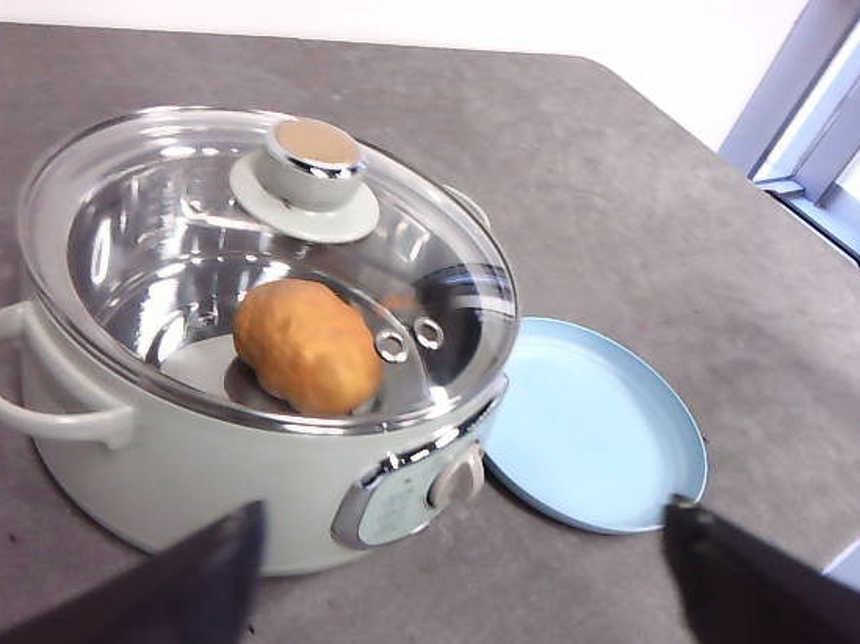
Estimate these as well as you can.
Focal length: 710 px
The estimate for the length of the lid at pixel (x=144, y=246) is 0.23 m.
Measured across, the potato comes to 0.06 m.
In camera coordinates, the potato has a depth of 0.36 m.
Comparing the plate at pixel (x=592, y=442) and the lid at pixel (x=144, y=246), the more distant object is the plate.
